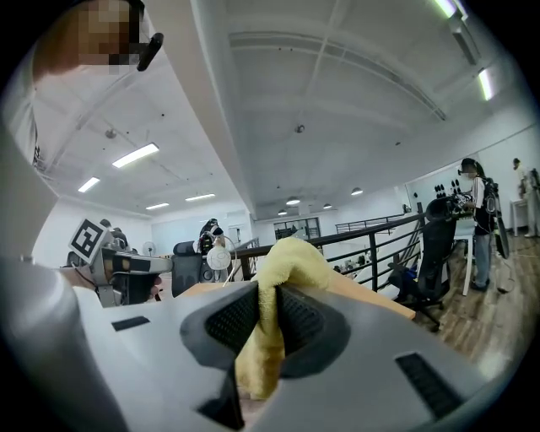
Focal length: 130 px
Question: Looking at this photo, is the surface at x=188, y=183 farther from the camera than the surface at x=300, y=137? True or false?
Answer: True.

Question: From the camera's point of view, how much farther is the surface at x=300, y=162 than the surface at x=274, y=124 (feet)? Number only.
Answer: 5.5

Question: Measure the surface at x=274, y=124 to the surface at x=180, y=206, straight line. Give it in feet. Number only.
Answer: 17.5

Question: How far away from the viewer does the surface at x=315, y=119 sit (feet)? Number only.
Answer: 8.0

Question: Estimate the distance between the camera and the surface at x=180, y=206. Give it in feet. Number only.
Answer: 17.3

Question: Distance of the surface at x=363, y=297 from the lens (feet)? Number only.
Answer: 1.6

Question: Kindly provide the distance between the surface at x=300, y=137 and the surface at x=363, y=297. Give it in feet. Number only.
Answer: 11.9

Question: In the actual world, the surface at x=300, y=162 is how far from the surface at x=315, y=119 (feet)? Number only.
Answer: 5.9

